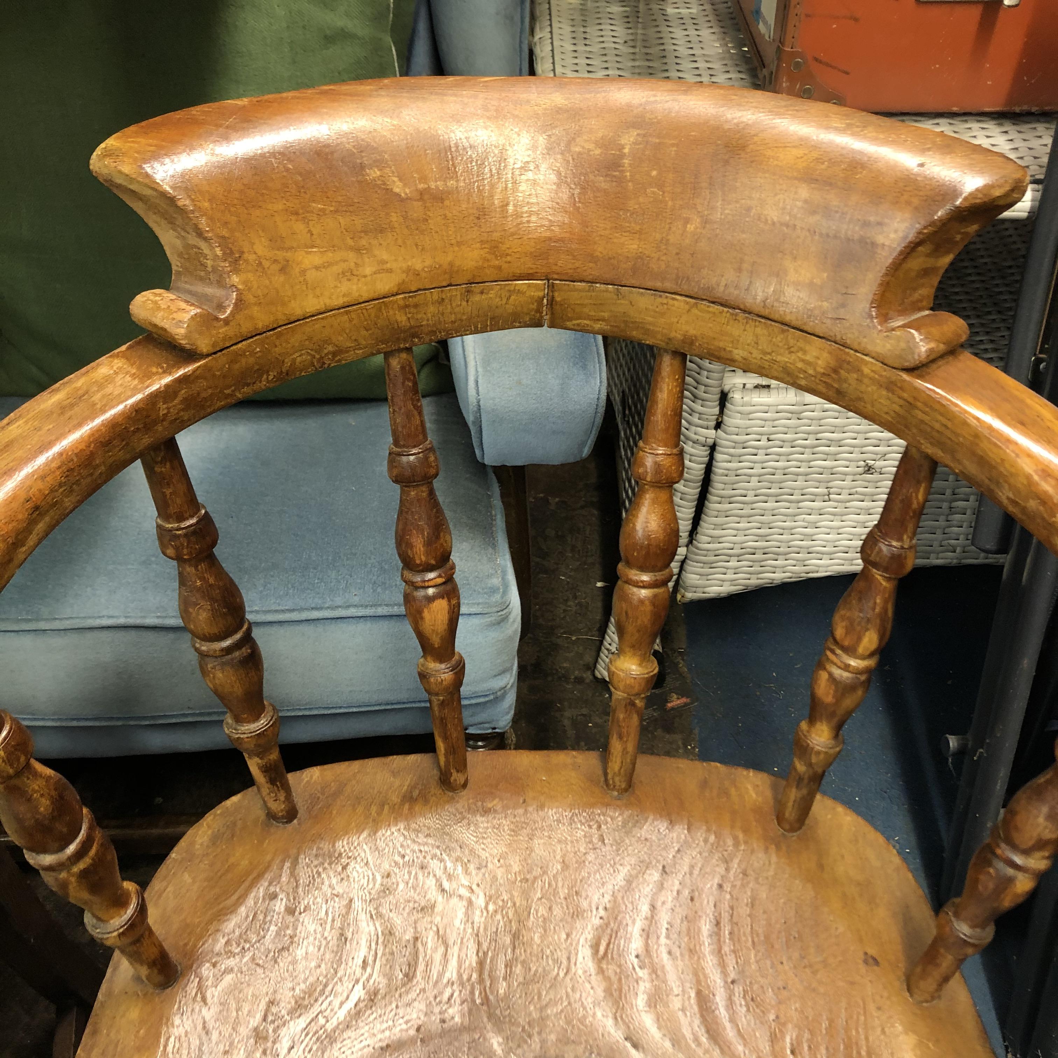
Query: What's the depth to the turned wooden spindle at (647, 565), in cm? Just the number.
Result: 77.2
